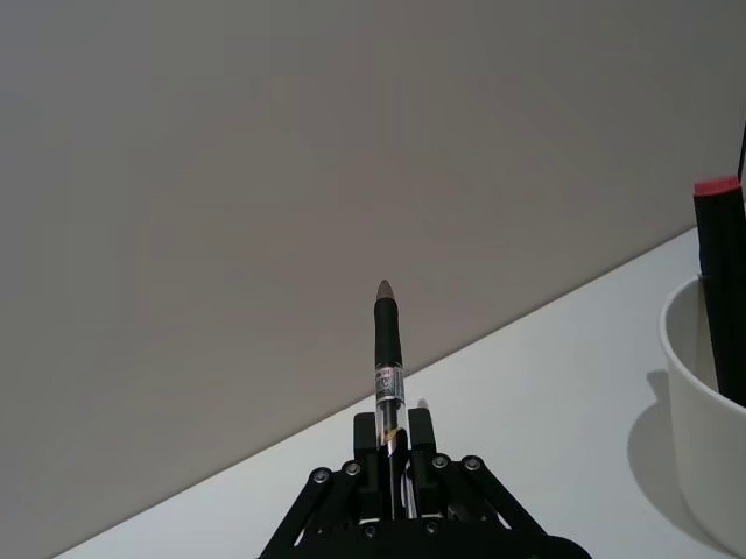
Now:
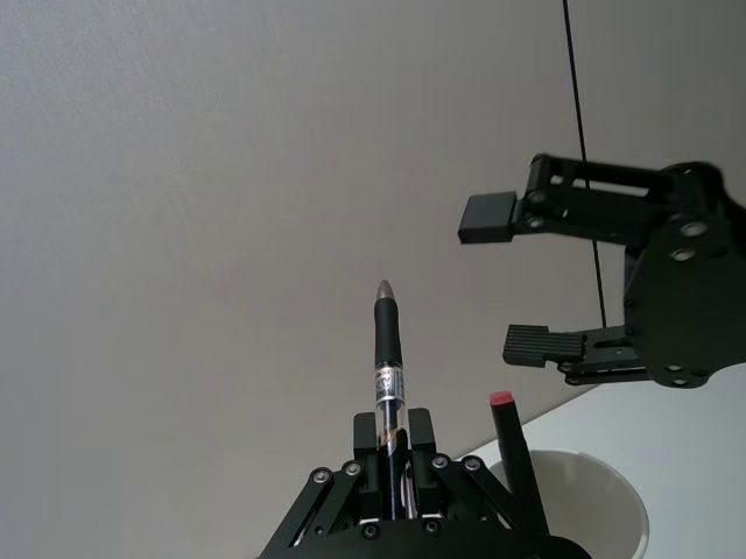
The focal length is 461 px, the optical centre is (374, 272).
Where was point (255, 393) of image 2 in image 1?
[317, 218]
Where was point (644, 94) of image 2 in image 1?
out of view
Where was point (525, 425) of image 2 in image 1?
[631, 261]
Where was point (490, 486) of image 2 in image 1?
on the gripper
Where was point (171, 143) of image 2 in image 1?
out of view
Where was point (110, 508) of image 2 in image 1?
[150, 363]
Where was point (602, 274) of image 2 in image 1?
out of view
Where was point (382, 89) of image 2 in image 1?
out of view
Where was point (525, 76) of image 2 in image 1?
out of view
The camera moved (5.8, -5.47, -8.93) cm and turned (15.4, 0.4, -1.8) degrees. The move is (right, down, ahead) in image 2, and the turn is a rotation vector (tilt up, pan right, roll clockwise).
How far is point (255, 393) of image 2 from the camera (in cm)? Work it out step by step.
Match in image 1: (317, 218)
Lens distortion: small
With the camera's turn undone = (317, 218) rotated by (-15.4, -0.4, 1.8) degrees = (313, 341)
Shift in x = 313 - 255 = 58 px
Pixels from centre = 313 - 374 = -61 px
Depth = (focal length · move right - pixels from centre · move ahead) / shift = (461 · 5.8 - (-61) · (-8.93)) / 58 = (2673.8 - 544.73) / 58 = 2129.07 / 58 = 36.7 cm
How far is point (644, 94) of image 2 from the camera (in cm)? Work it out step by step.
Match in image 1: out of view, so can't triangulate
Depth by eye ≈ 42.1 cm
